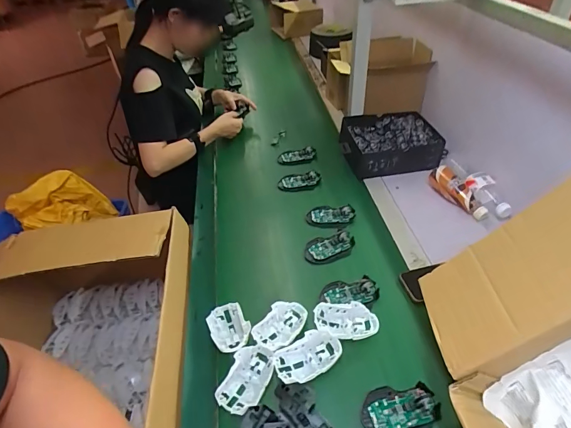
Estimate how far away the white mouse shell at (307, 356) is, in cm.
61.2
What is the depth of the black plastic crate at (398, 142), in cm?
105.0
